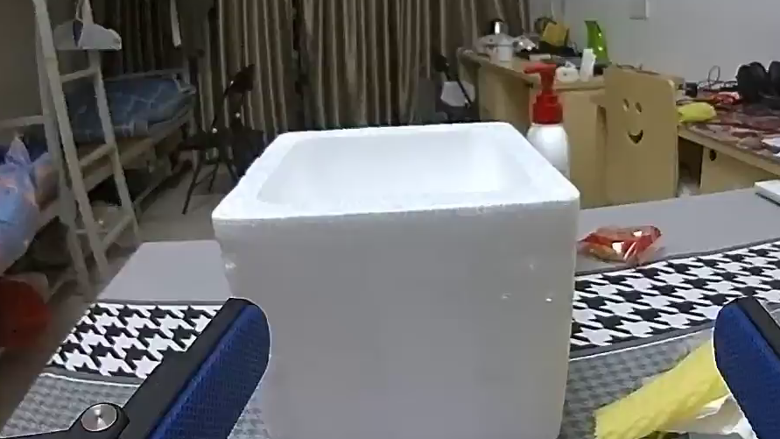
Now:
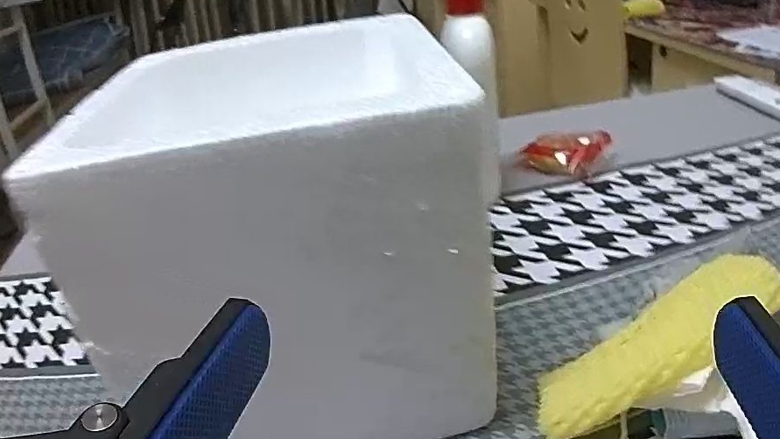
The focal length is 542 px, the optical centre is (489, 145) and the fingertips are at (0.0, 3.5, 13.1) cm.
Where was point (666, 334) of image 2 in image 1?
[693, 374]
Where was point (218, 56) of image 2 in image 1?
[350, 142]
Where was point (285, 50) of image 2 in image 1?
[406, 142]
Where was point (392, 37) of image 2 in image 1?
[495, 140]
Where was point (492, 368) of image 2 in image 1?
[561, 401]
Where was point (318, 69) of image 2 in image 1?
[431, 162]
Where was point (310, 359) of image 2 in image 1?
[414, 382]
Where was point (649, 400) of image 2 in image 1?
[677, 424]
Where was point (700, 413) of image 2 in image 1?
[717, 434]
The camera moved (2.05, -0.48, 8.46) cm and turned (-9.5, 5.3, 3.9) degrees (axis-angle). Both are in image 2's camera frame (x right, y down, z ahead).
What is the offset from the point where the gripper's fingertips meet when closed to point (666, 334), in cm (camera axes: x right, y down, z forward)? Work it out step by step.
Same point in image 1: (693, 374)
Lens distortion: too large to triangulate
Depth by eye: about 20.3 cm
Right of the camera: about 7.2 cm
Down from the camera: about 7.7 cm
Offset = (right, down, depth) - fingertips = (7.2, 7.7, 20.3) - (0.0, 3.5, 13.1) = (7.2, 4.2, 7.2) cm
Would the fingertips close on that exact spot? no
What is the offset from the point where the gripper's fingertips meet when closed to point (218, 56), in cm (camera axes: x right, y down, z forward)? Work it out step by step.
Same point in image 1: (350, 142)
Lens distortion: too large to triangulate
Depth by eye: about 28.3 cm
Right of the camera: about -15.7 cm
Down from the camera: about -5.1 cm
Offset = (right, down, depth) - fingertips = (-15.7, -5.1, 28.3) - (0.0, 3.5, 13.1) = (-15.7, -8.6, 15.2) cm
Would the fingertips close on that exact spot? no
